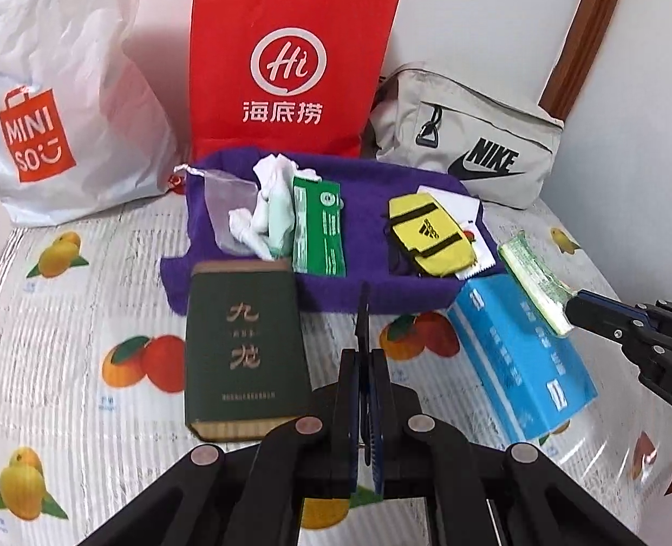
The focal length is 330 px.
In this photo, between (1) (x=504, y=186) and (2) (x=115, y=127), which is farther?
(1) (x=504, y=186)

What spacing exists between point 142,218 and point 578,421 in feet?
1.74

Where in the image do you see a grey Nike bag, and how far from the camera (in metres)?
[469, 142], 0.426 metres

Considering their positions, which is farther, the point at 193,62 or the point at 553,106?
the point at 553,106

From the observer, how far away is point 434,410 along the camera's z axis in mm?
255

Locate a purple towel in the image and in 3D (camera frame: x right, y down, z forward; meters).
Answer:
[366, 201], at (0.039, -0.091, 0.416)

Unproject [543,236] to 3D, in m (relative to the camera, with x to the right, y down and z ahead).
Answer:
(0.346, -0.061, 0.477)

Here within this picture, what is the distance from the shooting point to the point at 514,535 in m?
0.04

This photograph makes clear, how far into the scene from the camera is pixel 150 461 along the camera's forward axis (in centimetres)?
18.4

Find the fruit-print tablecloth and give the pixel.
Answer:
(69,385)

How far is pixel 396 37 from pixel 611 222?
1.856 feet

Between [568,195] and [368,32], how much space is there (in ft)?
1.96

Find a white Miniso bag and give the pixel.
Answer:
(58, 104)

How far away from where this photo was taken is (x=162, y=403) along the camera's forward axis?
0.707ft

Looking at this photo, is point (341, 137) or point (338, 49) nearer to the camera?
point (338, 49)

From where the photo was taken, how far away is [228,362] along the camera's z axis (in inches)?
7.40

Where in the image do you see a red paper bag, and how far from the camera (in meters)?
(291,66), 0.319 meters

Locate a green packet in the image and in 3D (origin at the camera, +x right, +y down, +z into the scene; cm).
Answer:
(318,228), at (-1.8, -4.5, 33.8)

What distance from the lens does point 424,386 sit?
26.9 cm

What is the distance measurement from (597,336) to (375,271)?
1.068ft

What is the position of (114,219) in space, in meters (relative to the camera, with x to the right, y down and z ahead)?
(-0.260, -0.062, 0.323)

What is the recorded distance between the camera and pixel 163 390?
222 millimetres

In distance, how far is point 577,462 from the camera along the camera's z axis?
8.82 inches
